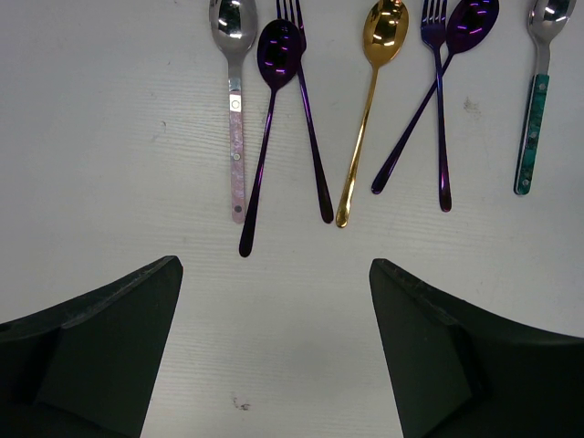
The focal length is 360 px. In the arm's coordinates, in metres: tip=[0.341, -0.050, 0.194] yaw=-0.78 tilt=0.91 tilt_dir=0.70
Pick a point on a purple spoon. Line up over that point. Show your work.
Purple spoon: at (269, 119)
Going straight down, the gripper lands at: (261, 247)
Gap right in the image ≈ 0.008 m
Gap up in the image ≈ 0.115 m
Image right, in the arm's axes = (cos(yaw), sin(yaw)) = (cos(-0.78), sin(-0.78)) = (0.711, -0.703)
Image up, in the arm's axes = (-sin(yaw), cos(yaw)) = (0.703, 0.711)
Move = gap right * image right + gap up * image up = 0.008 * (0.711, -0.703) + 0.115 * (0.703, 0.711) = (0.087, 0.076) m
New position = tip + move = (0.341, -0.050) + (0.087, 0.076) = (0.428, 0.026) m
Length of the move = sqrt(0.087^2 + 0.076^2) = 0.116 m
Lined up before the move (within 0.02 m)? 0.116 >= 0.02, so no
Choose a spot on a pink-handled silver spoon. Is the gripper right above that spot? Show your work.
Pink-handled silver spoon: at (235, 137)
Going straight down, the gripper lands at: (261, 247)
Gap right in the image ≈ -0.022 m
Gap up in the image ≈ 0.098 m
Image right, in the arm's axes = (cos(yaw), sin(yaw)) = (cos(-0.78), sin(-0.78)) = (0.711, -0.703)
Image up, in the arm's axes = (-sin(yaw), cos(yaw)) = (0.703, 0.711)
Move = gap right * image right + gap up * image up = -0.022 * (0.711, -0.703) + 0.098 * (0.703, 0.711) = (0.053, 0.085) m
New position = tip + move = (0.341, -0.050) + (0.053, 0.085) = (0.394, 0.035) m
Length of the move = sqrt(0.053^2 + 0.085^2) = 0.100 m
Lined up (within 0.02 m)? 0.100 >= 0.02, so no
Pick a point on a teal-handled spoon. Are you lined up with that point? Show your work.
Teal-handled spoon: at (534, 119)
Going straight down, the gripper lands at: (261, 247)
Gap right in the image ≈ 0.258 m
Gap up in the image ≈ 0.120 m
Image right, in the arm's axes = (cos(yaw), sin(yaw)) = (cos(-0.78), sin(-0.78)) = (0.711, -0.703)
Image up, in the arm's axes = (-sin(yaw), cos(yaw)) = (0.703, 0.711)
Move = gap right * image right + gap up * image up = 0.258 * (0.711, -0.703) + 0.120 * (0.703, 0.711) = (0.268, -0.096) m
New position = tip + move = (0.341, -0.050) + (0.268, -0.096) = (0.609, -0.146) m
Length of the move = sqrt(0.268^2 + (-0.096)^2) = 0.285 m
Lined up (within 0.02 m)? 0.285 >= 0.02, so no
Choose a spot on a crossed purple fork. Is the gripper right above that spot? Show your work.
Crossed purple fork: at (440, 119)
Going straight down, the gripper lands at: (261, 247)
Gap right in the image ≈ 0.168 m
Gap up in the image ≈ 0.119 m
Image right, in the arm's axes = (cos(yaw), sin(yaw)) = (cos(-0.78), sin(-0.78)) = (0.711, -0.703)
Image up, in the arm's axes = (-sin(yaw), cos(yaw)) = (0.703, 0.711)
Move = gap right * image right + gap up * image up = 0.168 * (0.711, -0.703) + 0.119 * (0.703, 0.711) = (0.203, -0.033) m
New position = tip + move = (0.341, -0.050) + (0.203, -0.033) = (0.544, -0.083) m
Length of the move = sqrt(0.203^2 + (-0.033)^2) = 0.206 m
Lined up (within 0.02 m)? 0.206 >= 0.02, so no
